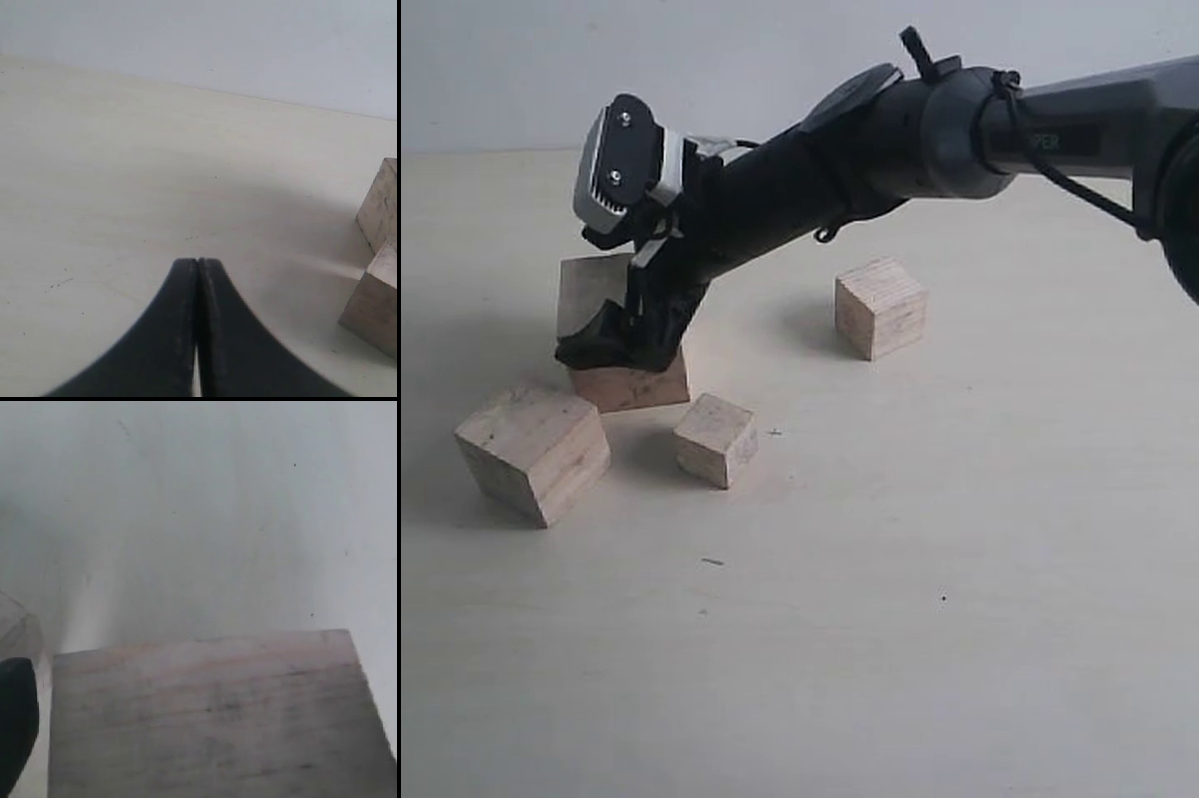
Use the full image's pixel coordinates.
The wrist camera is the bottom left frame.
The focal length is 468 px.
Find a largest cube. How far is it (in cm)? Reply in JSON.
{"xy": [211, 714], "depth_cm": 11.2}
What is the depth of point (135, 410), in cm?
29.3
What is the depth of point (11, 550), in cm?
22.2
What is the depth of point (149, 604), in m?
0.218
